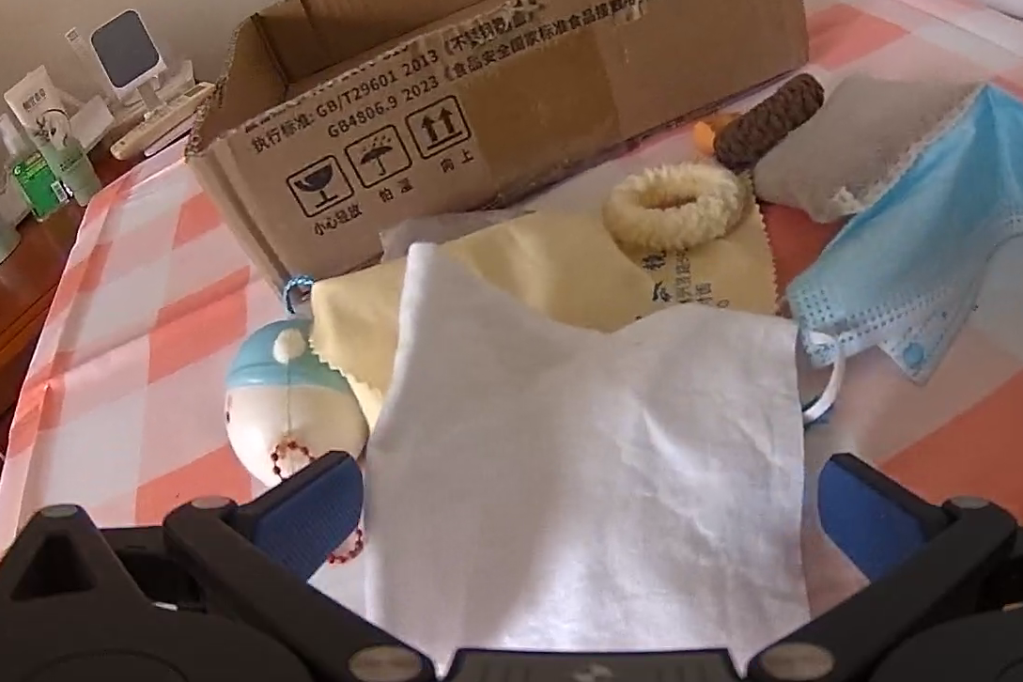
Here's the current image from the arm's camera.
- From the camera's view, is it untrue that the cream scrunchie at x=680, y=207 is not to the left of the small plush toy at x=288, y=410?
= no
- If this picture were rotated 180 degrees, would the blue face mask at x=893, y=283 end up to the right or left of the small plush toy at x=288, y=410?
= left
- With the camera looking straight north, which compass direction, east or west, leads from the cream scrunchie at x=680, y=207 toward the blue face mask at x=893, y=283?
= east
